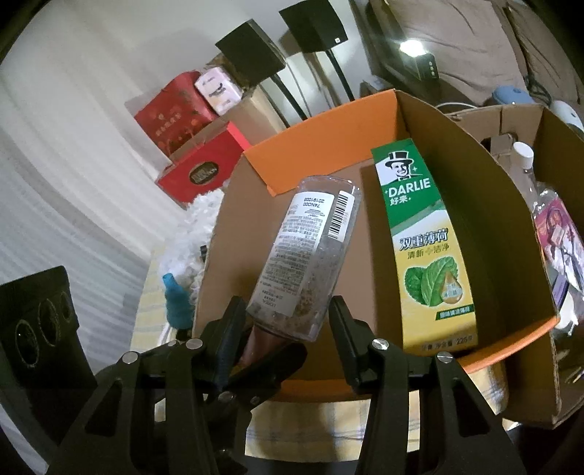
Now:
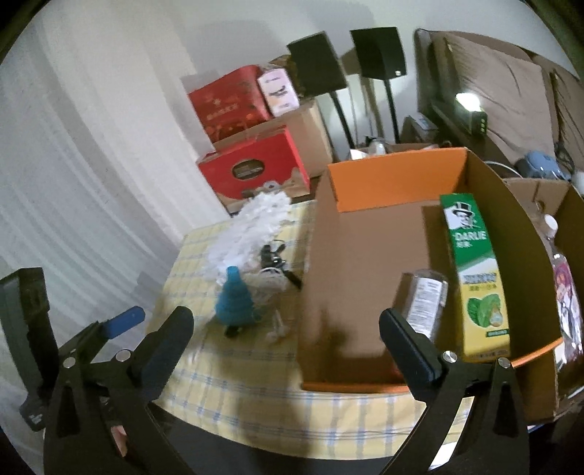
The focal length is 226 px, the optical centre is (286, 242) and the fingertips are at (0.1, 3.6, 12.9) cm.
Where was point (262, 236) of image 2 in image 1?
[202, 238]
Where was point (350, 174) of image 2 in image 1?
[269, 154]
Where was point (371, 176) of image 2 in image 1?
[291, 150]
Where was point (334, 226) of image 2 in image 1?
[263, 212]
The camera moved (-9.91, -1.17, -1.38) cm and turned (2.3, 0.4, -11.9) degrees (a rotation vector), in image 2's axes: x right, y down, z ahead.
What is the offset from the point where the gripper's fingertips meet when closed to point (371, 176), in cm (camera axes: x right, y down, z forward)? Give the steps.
Match in image 1: (291, 150)
Lens distortion: too large to triangulate
Depth by eye ≈ 31.5 cm
Right of the camera ≈ 12.9 cm
Down from the camera ≈ -10.1 cm
From the fingertips = (right, down, depth) - fingertips = (12.9, -10.1, 31.5) - (0.1, 3.6, 12.9) = (12.8, -13.7, 18.6) cm
Would the fingertips close on that exact spot? no
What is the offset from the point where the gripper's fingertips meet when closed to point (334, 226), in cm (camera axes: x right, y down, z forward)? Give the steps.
Match in image 1: (263, 212)
Lens distortion: small
Without the rotation = (263, 212) rotated by (-2.3, -0.4, 11.9) degrees = (267, 217)
Disparity in x = 267 - 334 = -67 px
Pixels from centre = 267 - 286 = -19 px
Depth = (focal length × move right - pixels from centre × move ahead) / disparity = (226 × (-9.91) - (-19) × (-1.38)) / (-67) = (-2239.66 - 26.22) / (-67) = -2265.88 / (-67) = 33.8 cm
Right of the camera ≈ 7.4 cm
Down from the camera ≈ -2.5 cm
From the fingertips = (right, down, depth) - fingertips = (7.4, -2.5, 33.8) - (0.1, 3.6, 12.9) = (7.3, -6.1, 20.9) cm
Would the fingertips close on that exact spot? no
